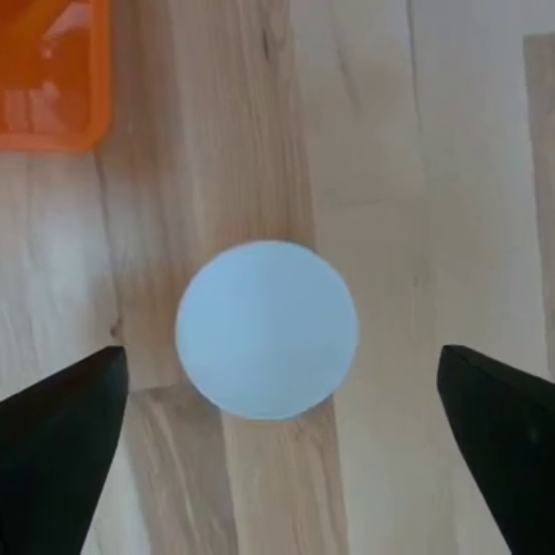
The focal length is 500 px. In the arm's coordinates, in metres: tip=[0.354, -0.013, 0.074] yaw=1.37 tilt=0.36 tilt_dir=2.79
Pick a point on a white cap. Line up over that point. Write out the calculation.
White cap: at (264, 327)
Where the gripper would land: (281, 359)
Gap right in the picture ≈ -0.004 m
Gap up in the picture ≈ 0.008 m
Picture right, in the arm's axes = (cos(yaw), sin(yaw)) = (cos(1.37), sin(1.37)) = (0.199, 0.980)
Picture up, in the arm's axes = (-sin(yaw), cos(yaw)) = (-0.980, 0.199)
Move = gap right × picture right + gap up × picture up = -0.004 × (0.199, 0.980) + 0.008 × (-0.980, 0.199) = (-0.009, -0.002) m
Target = tip + move = (0.354, -0.013) + (-0.009, -0.002) = (0.345, -0.015) m
Length of the move = √((-0.009)² + (-0.002)²) = 0.009 m
Lined up to begin with (within 0.02 m)? 0.009 < 0.02, so yes
